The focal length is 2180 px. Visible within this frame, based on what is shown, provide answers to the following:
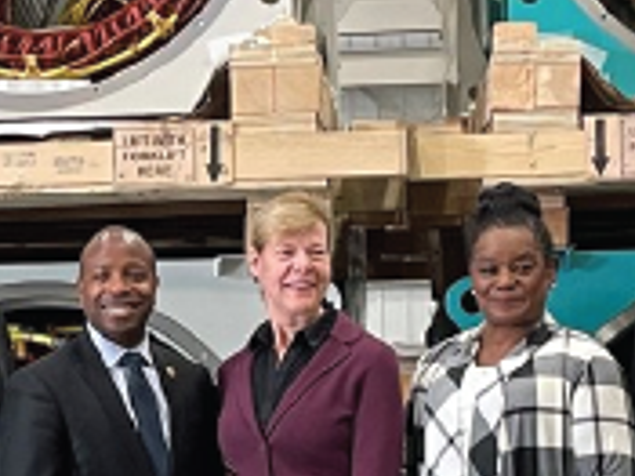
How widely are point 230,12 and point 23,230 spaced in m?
1.01

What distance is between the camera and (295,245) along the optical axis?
395 cm

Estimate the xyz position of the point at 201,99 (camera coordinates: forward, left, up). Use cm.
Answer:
(478, 25, 30)

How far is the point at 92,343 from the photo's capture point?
13.2 ft

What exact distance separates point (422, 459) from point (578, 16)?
4.42 feet

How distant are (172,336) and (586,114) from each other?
105 cm

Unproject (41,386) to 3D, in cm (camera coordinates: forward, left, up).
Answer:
(395, 50, -27)

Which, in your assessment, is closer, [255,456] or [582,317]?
[255,456]

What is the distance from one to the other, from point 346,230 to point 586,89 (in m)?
0.73

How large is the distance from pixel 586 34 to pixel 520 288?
1.25 metres

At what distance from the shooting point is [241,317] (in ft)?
16.2

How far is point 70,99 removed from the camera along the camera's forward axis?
4.82 metres

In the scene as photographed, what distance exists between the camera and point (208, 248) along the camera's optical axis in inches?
222

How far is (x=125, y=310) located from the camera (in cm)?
398

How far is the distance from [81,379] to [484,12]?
2.32m

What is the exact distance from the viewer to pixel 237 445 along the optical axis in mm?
3968

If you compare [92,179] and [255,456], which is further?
[92,179]

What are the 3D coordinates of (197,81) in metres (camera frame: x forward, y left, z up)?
(4.79, 0.26, 0.34)

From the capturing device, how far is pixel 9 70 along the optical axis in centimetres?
488

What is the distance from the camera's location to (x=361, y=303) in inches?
219
